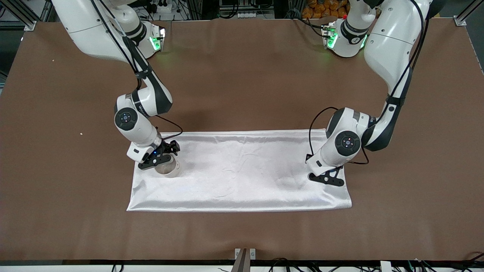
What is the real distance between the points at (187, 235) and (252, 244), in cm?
25.9
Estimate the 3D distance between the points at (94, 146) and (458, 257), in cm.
154.3
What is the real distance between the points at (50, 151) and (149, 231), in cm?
59.5
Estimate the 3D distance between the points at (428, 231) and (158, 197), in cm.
107.9
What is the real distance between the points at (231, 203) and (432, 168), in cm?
86.2
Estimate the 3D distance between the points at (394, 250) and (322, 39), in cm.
101.4
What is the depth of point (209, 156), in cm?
109.0
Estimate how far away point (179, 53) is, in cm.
128.1
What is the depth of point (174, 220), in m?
1.005
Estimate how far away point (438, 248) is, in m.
0.944
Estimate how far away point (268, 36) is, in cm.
129.0
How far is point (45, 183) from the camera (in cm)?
106.6
